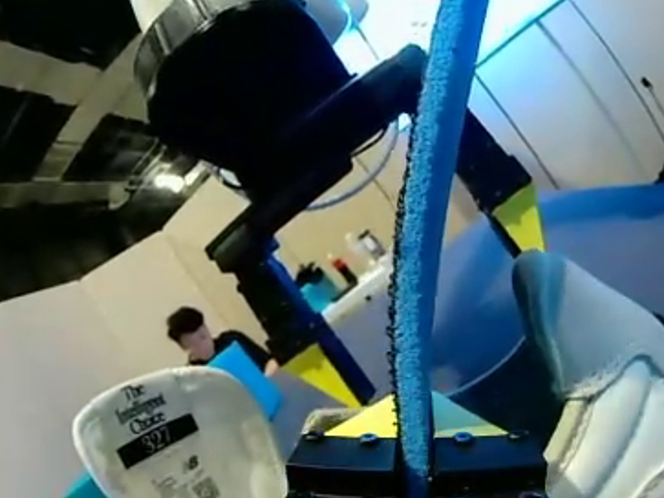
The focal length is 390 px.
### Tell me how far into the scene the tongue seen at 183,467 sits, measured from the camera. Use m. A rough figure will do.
0.13 meters.

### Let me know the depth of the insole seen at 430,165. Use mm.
67 millimeters.

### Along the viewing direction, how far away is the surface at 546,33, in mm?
1199 millimeters.

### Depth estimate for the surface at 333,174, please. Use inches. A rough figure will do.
6 inches.

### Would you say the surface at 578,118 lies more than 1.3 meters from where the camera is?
Yes.

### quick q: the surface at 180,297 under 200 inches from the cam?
Yes.

